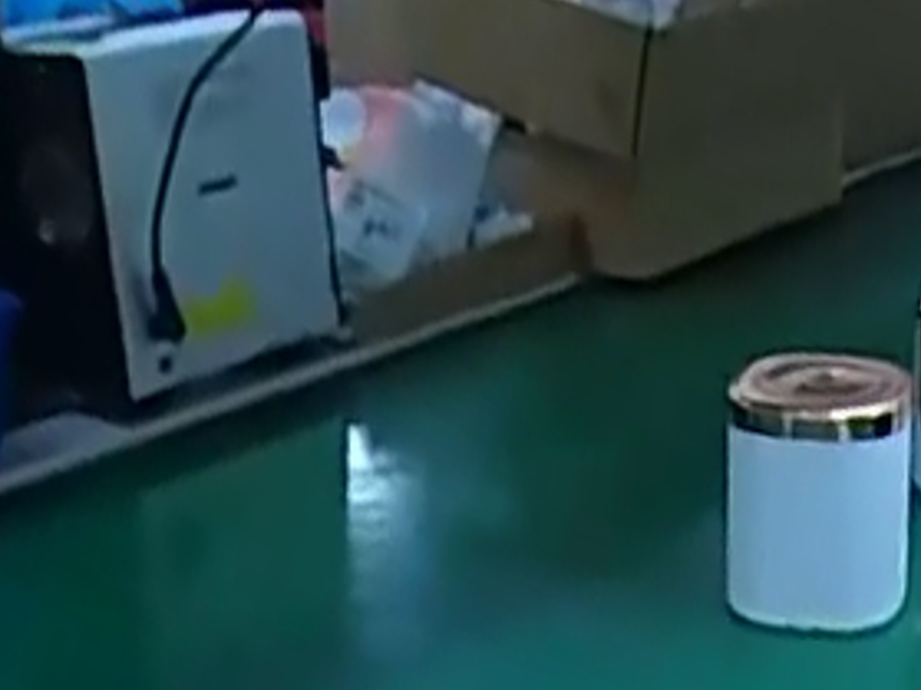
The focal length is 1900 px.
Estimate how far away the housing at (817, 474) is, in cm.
59.2
